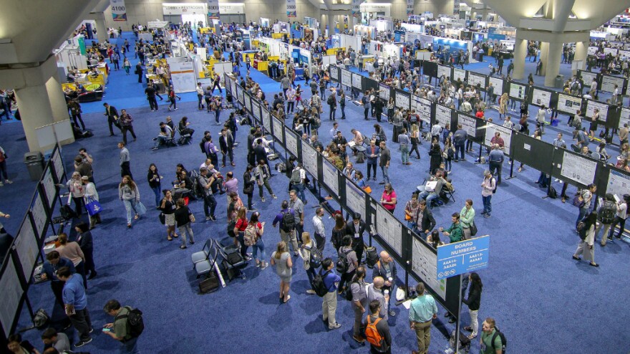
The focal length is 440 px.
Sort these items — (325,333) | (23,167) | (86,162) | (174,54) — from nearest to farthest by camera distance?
(325,333), (86,162), (23,167), (174,54)

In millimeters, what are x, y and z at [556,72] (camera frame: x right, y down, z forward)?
(17254, -7439, 31594)

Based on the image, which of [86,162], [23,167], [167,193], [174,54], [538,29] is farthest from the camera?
[174,54]

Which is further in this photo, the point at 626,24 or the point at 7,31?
the point at 626,24

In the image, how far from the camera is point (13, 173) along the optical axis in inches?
700

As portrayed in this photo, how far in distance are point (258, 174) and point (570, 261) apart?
895 cm

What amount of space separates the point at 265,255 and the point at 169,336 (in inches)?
123

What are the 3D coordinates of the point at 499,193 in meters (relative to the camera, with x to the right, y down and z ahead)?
(6.13, 0.56, 14.71)

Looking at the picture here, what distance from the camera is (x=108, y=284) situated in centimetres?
1047

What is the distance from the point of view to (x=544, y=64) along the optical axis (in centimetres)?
3631

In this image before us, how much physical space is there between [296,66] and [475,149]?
23.8 m

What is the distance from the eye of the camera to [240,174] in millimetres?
16891

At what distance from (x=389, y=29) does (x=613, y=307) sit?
53748 mm

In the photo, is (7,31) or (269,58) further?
(269,58)

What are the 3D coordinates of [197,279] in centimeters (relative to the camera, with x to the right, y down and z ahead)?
(-280, 245, 1053)

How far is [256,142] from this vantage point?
15867mm

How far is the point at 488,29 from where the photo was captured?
184 ft

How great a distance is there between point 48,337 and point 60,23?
1238 cm

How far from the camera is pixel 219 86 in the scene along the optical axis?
98.2 feet

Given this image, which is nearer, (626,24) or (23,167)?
(23,167)

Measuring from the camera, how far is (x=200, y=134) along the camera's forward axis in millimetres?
22000

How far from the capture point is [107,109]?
858 inches

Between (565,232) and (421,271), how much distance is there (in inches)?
234
